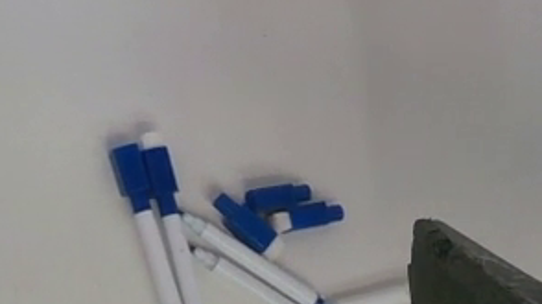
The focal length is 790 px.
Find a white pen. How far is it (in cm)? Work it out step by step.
Position in the image: (212, 236)
Edge pixels: (183, 221), (321, 303)
Span in pixels = sqrt((321 - 183)**2 + (303 - 221)**2) = 161 px
True span ~ 8.1 cm
Depth = focal length * true span / span in pixels = 790 * 8.1 / 161 = 39.7 cm
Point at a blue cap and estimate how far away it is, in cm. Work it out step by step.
Position in the image: (126, 157)
Edge pixels: (124, 147), (140, 211)
Span in pixels = sqrt((140 - 124)**2 + (211 - 147)**2) = 66 px
True span ~ 3.2 cm
Depth = focal length * true span / span in pixels = 790 * 3.2 / 66 = 38.3 cm
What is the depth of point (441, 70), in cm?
47.1
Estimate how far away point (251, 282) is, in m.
0.388
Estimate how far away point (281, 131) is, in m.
0.424
